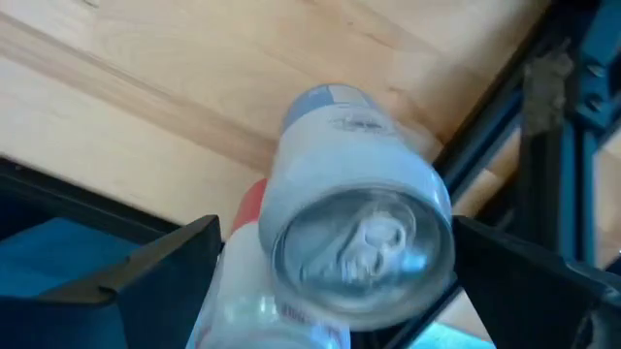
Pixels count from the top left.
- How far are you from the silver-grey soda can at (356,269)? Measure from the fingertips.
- 15 mm.
